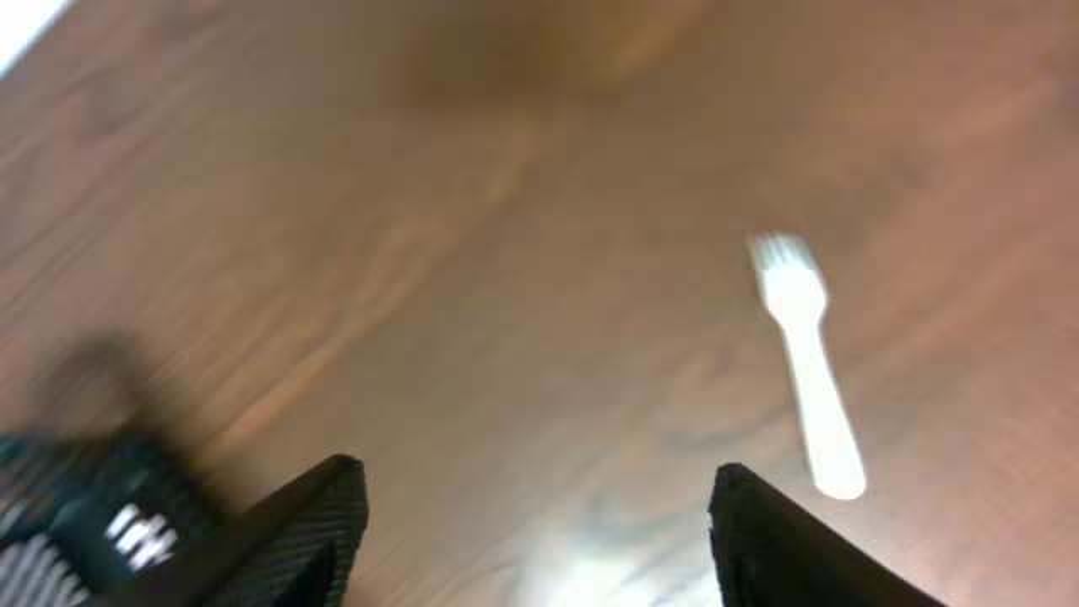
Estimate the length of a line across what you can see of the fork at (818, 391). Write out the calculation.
Actual size ≈ 16.4 cm
Opposite edges: (779, 233), (846, 500)
Apparent size = √((846 - 779)² + (500 - 233)²) = 275 px
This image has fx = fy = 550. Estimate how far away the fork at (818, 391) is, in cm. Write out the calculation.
Depth = focal length × actual size / apparent size = 550 × 16.4 / 275 = 32.8 cm
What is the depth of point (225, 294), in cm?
38.4
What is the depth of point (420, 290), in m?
0.36
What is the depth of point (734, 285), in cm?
33.6
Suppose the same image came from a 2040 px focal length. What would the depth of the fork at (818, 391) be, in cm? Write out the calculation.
Depth = focal length × actual size / apparent size = 2040 × 16.4 / 275 = 121.7 cm
